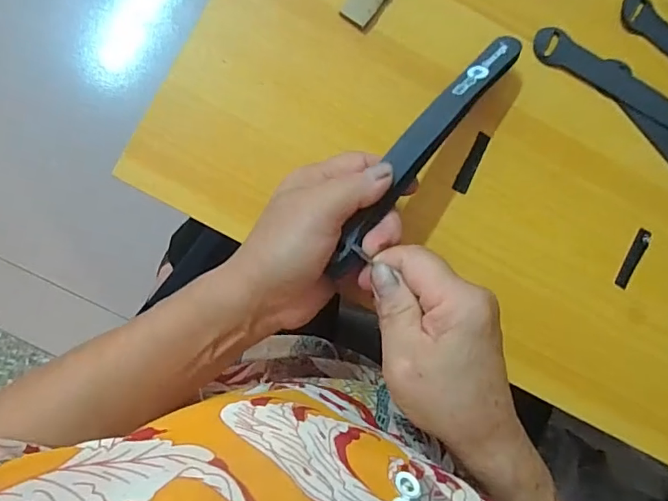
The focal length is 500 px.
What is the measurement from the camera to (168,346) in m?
0.27

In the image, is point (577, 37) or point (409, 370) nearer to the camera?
point (409, 370)

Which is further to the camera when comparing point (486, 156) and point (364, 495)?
point (486, 156)

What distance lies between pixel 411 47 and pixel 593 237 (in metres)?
0.18

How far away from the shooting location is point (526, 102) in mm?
347

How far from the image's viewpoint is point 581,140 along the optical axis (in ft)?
1.15

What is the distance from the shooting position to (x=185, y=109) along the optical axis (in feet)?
1.04

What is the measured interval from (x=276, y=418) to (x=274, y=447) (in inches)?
0.63

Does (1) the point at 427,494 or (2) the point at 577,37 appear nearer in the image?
(1) the point at 427,494

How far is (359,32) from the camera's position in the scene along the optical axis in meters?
0.33

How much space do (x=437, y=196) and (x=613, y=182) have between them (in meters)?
0.13

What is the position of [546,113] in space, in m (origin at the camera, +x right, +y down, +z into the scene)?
(0.148, -0.096, 0.348)

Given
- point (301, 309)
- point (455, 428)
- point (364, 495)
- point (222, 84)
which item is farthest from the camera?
point (222, 84)

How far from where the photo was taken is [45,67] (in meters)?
0.94

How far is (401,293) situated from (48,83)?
3.254 ft

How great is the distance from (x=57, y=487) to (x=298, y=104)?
0.827 feet

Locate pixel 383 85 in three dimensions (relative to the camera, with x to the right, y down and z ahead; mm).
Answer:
(34, -113, 336)

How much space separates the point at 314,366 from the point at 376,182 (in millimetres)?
163

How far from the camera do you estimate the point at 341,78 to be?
0.33m

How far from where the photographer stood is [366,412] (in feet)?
0.94

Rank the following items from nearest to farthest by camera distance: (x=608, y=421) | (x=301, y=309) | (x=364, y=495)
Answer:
(x=364, y=495) < (x=301, y=309) < (x=608, y=421)

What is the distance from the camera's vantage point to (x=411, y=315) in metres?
0.25

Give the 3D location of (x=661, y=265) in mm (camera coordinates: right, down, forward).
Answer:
(230, 10, 359)
